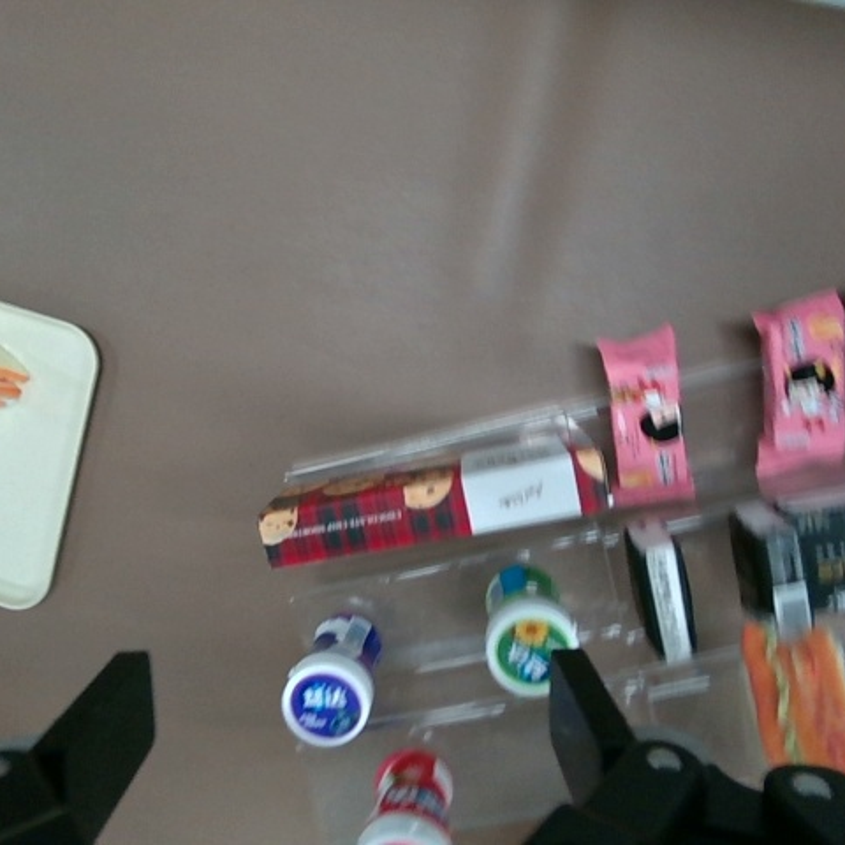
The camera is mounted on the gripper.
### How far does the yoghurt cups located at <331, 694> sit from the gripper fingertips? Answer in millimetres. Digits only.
287

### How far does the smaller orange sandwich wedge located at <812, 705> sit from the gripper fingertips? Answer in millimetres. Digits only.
314

